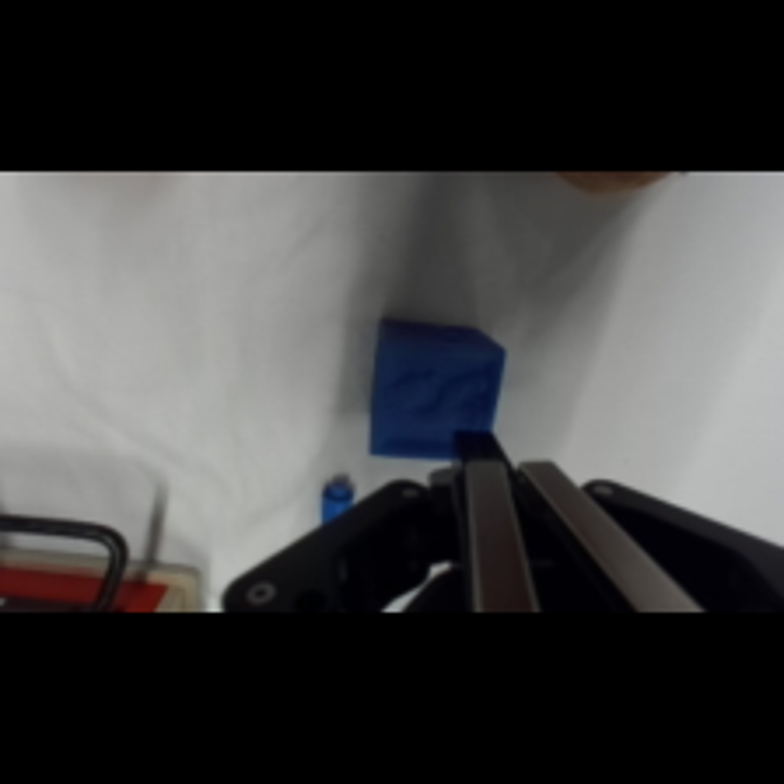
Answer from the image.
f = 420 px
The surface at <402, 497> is 12.8 cm above the work surface.
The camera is 22.5 cm above the work surface.
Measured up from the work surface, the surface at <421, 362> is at 4.9 cm.
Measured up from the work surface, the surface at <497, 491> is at 13.4 cm.
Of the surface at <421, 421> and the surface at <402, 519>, the surface at <402, 519> is higher.
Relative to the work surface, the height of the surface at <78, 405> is 0.0 cm.
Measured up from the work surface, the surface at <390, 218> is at 0.0 cm.
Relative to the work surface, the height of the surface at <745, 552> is 15.6 cm.
